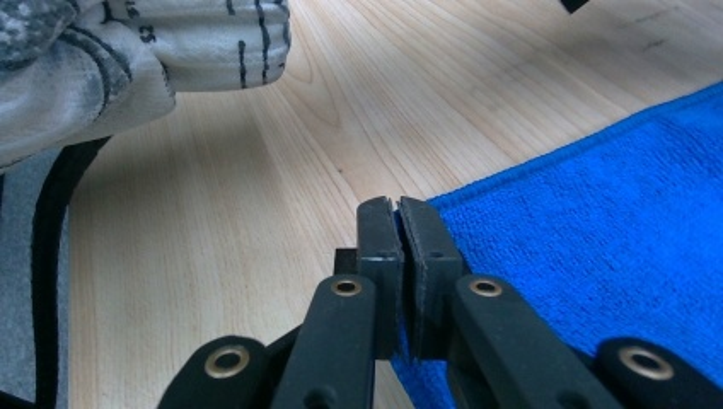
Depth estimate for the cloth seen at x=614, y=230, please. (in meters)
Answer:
About 0.138 meters
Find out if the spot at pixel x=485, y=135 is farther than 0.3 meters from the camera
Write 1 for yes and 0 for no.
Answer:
0
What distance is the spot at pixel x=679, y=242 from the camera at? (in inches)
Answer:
About 5.2 inches
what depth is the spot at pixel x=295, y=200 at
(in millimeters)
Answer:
About 161 millimeters
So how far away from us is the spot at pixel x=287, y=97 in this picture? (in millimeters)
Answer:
About 201 millimeters
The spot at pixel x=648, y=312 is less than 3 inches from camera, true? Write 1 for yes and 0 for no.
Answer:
0
